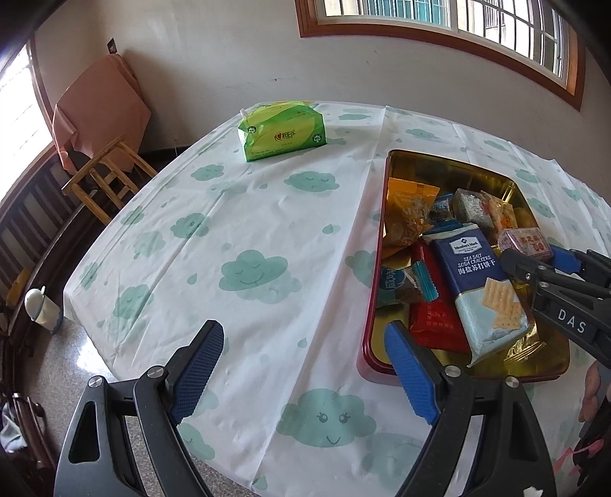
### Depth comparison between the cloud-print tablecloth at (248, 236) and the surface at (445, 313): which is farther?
cloud-print tablecloth at (248, 236)

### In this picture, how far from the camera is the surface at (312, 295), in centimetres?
19.8

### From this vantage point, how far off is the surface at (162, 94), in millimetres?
1305

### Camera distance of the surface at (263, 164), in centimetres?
33.8

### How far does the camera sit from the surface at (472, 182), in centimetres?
22.9

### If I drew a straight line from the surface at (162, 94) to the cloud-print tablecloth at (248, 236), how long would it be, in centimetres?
201.9

